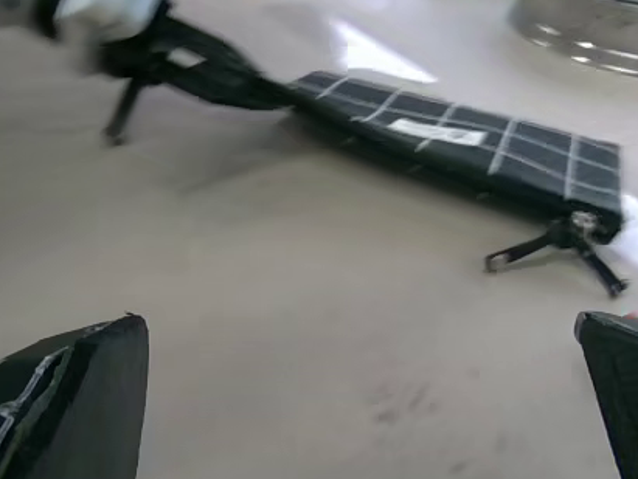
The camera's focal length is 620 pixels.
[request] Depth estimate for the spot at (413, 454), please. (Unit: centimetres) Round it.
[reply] 20 cm.
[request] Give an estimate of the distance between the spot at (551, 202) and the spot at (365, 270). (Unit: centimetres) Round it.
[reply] 11 cm.
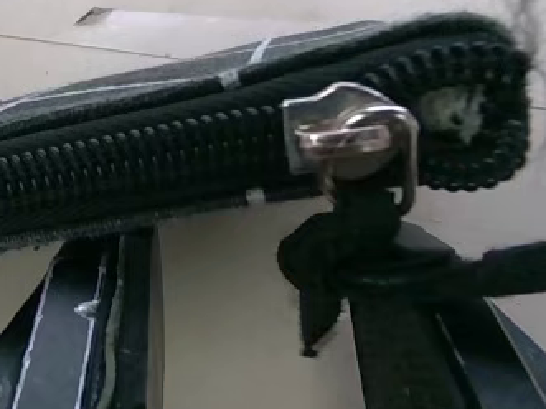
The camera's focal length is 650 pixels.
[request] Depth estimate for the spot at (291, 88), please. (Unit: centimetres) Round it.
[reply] 7 cm.
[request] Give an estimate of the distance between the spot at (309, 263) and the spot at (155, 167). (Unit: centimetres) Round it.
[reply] 2 cm.
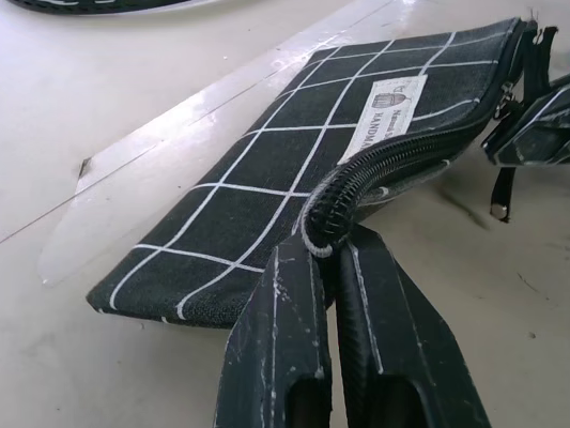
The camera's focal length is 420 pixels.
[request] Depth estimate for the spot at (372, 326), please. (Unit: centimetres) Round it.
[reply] 6 cm.
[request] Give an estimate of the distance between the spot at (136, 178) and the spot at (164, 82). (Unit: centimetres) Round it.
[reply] 8 cm.
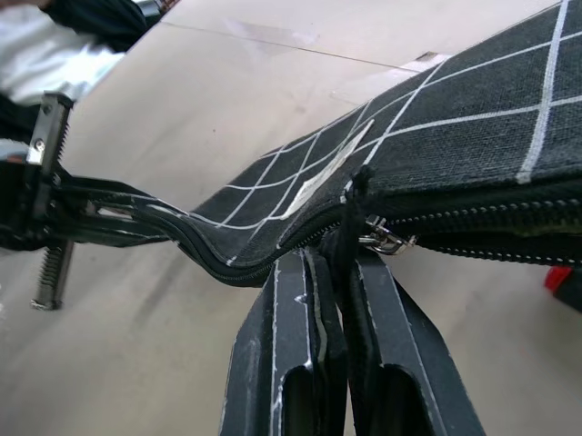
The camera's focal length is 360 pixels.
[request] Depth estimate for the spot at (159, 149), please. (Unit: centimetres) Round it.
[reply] 34 cm.
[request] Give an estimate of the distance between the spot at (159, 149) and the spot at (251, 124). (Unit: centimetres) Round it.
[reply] 11 cm.
